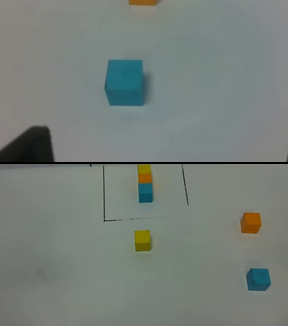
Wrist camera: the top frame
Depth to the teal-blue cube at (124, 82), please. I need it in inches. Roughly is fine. It's roughly 15 inches from the lens.
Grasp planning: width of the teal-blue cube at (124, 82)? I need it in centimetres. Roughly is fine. Probably around 4 centimetres.
